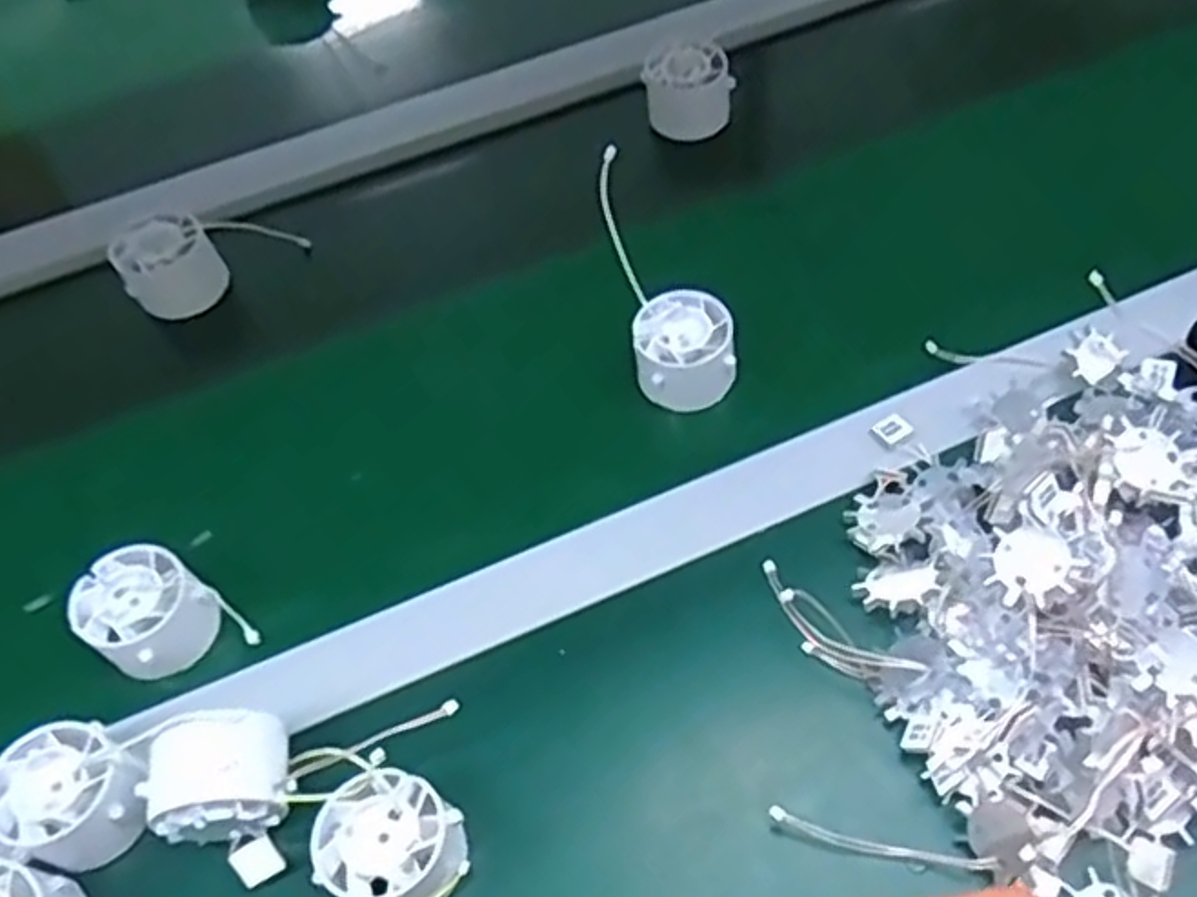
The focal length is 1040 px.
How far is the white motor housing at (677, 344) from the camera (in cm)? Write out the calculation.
Edges: (684, 289), (684, 413)
Real span ≈ 6.3 cm
Span in the image = 413 − 289 = 124 px
Depth = focal length × real span / span in the image = 1040 × 6.3 / 124 = 52.8 cm
